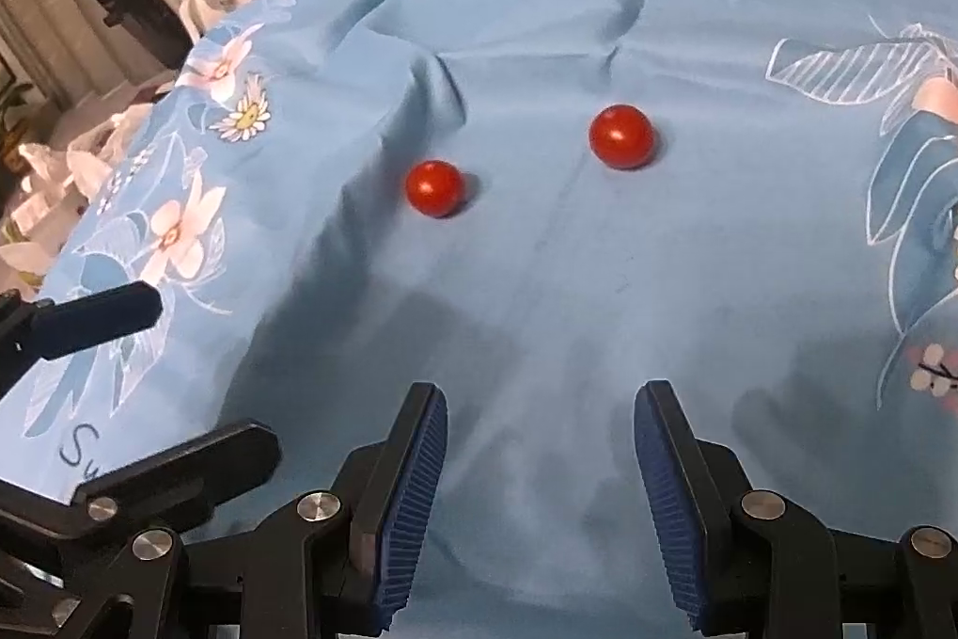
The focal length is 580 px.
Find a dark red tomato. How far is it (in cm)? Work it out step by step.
Position in the image: (623, 139)
Edges: (599, 113), (646, 161)
Span in pixels = sqrt((646 - 599)**2 + (161 - 113)**2) = 67 px
Physical span ~ 3.2 cm
Depth = focal length * physical span / span in pixels = 580 * 3.2 / 67 = 27.7 cm
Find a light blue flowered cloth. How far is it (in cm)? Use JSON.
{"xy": [895, 75], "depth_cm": 24.2}
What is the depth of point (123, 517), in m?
0.084
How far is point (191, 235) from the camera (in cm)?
32.2
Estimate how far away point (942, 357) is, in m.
0.161
